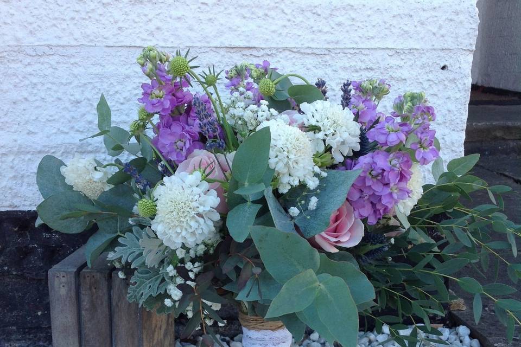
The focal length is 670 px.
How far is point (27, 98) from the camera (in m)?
0.882
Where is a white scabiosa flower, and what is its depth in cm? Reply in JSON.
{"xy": [185, 210], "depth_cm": 54.7}
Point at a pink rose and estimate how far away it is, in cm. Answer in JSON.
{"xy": [210, 167], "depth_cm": 59.4}
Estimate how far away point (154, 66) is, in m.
0.603
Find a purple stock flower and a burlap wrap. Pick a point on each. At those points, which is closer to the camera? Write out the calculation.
Purple stock flower: at (380, 184), depth ≈ 57.4 cm
Burlap wrap: at (259, 323), depth ≈ 66.4 cm
Depths: 57.4 < 66.4
Closer to the camera: purple stock flower
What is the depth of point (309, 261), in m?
0.518
